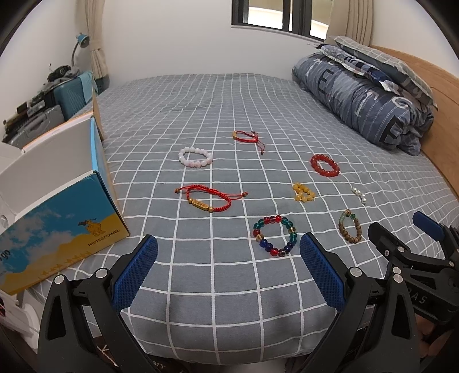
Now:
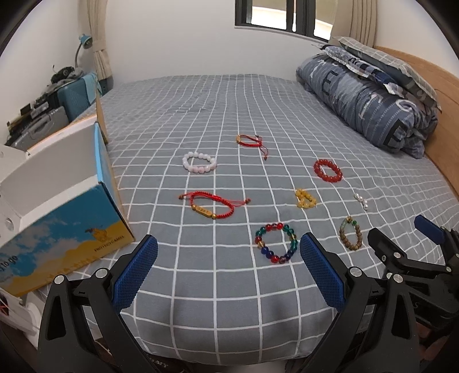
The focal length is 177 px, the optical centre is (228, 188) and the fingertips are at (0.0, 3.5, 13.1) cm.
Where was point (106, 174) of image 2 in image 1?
[101, 167]
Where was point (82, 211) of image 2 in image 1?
[76, 203]
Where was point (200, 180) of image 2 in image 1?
[197, 174]
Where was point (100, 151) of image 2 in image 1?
[96, 144]
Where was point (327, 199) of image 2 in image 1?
[325, 193]
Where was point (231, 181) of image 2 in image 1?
[227, 175]
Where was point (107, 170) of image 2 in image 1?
[103, 164]
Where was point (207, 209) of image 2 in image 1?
[204, 202]
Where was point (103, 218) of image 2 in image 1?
[98, 210]
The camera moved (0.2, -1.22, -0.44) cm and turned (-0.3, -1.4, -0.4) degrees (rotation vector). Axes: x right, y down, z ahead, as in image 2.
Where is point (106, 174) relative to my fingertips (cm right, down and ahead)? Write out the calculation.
Same point in image 1: (101, 167)
Lens distortion: too large to triangulate
Estimated depth ≈ 19.8 cm
Right of the camera ≈ -16.7 cm
Down from the camera ≈ -2.0 cm
From the fingertips = (right, down, depth) - fingertips = (-16.7, -2.0, 19.8) - (0.0, 3.5, 13.1) = (-16.7, -5.5, 6.7) cm
Would closing now pinch that exact spot? no
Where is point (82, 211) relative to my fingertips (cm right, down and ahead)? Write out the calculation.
Same point in image 1: (76, 203)
Lens distortion: too large to triangulate
Estimated depth ≈ 14.7 cm
Right of the camera ≈ -16.4 cm
Down from the camera ≈ 2.6 cm
From the fingertips = (right, down, depth) - fingertips = (-16.4, 2.6, 14.7) - (0.0, 3.5, 13.1) = (-16.4, -0.9, 1.6) cm
Would closing now pinch that exact spot? no
